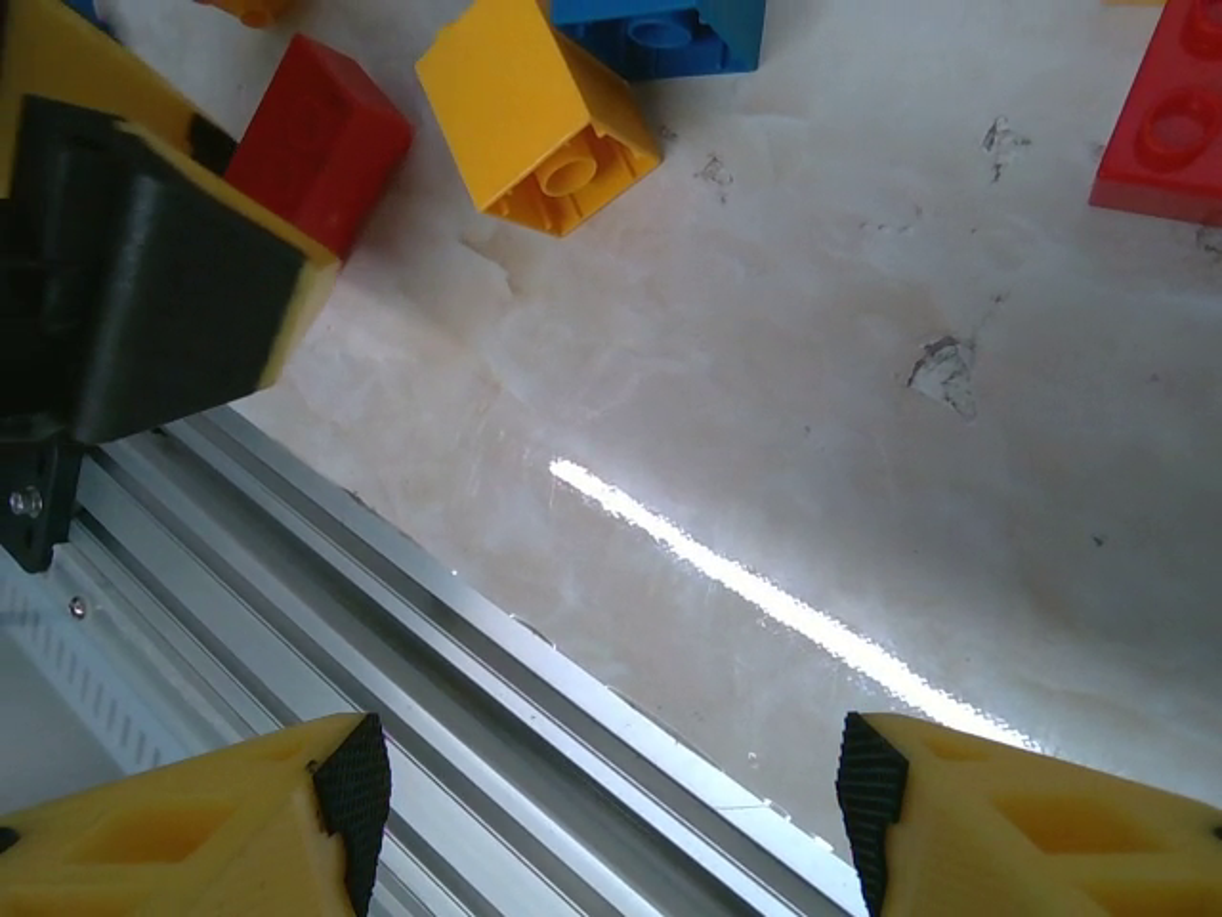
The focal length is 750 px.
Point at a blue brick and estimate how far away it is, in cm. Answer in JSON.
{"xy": [652, 39], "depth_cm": 14.5}
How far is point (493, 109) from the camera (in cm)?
15.3
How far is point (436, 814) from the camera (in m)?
0.223
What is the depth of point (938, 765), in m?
0.074
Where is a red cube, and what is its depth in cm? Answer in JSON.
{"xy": [325, 144], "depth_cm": 19.0}
